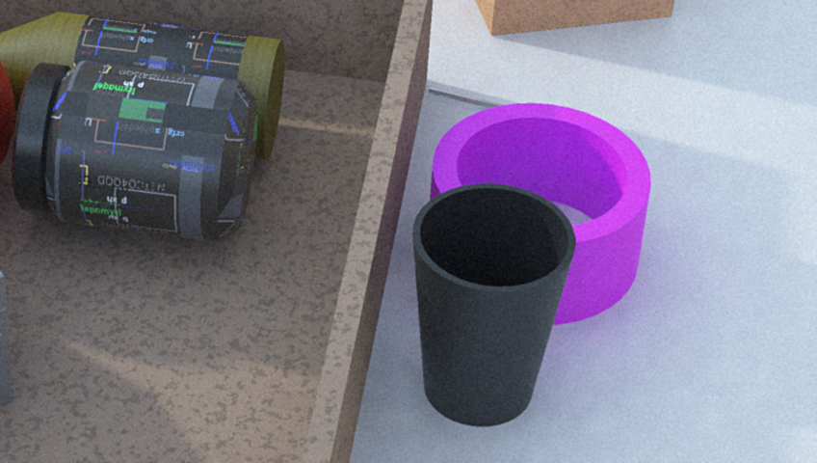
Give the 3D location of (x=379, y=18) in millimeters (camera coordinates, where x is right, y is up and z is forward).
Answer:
(-14, 102, 1187)

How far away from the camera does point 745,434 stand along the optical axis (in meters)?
1.05

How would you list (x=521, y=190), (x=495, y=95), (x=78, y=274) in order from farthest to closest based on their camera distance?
(x=495, y=95) → (x=78, y=274) → (x=521, y=190)

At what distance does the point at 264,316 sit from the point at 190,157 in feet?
0.26

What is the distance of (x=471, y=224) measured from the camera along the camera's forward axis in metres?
1.03

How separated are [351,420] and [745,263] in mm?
227

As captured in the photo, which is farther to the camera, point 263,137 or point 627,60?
point 627,60

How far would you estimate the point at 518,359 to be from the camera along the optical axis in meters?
1.01

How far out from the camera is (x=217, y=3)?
1.19 m

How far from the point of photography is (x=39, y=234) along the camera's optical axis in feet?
3.65

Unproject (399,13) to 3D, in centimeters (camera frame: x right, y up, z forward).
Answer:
(-0.4, 10.4, 118.4)

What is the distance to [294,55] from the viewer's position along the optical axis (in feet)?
3.96

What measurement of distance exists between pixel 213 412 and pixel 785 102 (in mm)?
355

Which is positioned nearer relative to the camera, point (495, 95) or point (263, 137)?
point (263, 137)

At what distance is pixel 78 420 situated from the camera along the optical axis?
1028 mm

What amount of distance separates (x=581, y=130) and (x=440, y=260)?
0.12 meters

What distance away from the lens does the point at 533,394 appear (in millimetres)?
1059
